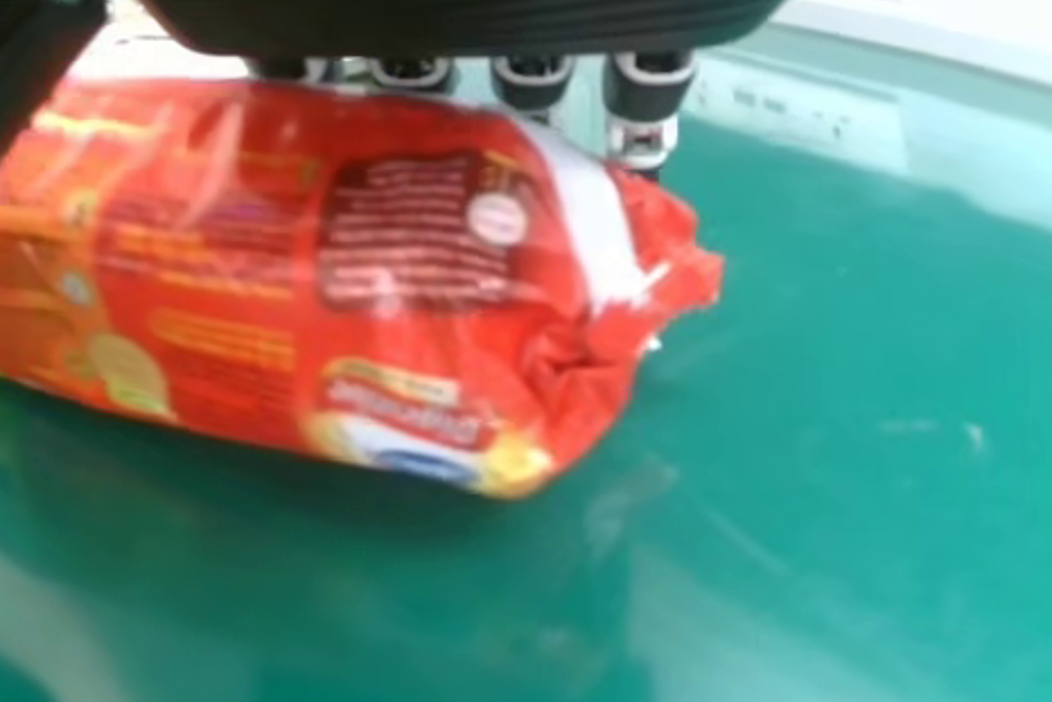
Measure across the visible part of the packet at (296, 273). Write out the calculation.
Real span ≈ 5.5 cm
Edge pixels: (259, 446), (336, 91)
Span in pixels = sqrt((336 - 259)^2 + (446 - 91)^2) = 363 px
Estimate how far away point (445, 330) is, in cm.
10.9
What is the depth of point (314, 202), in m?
0.116
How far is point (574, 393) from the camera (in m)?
0.113
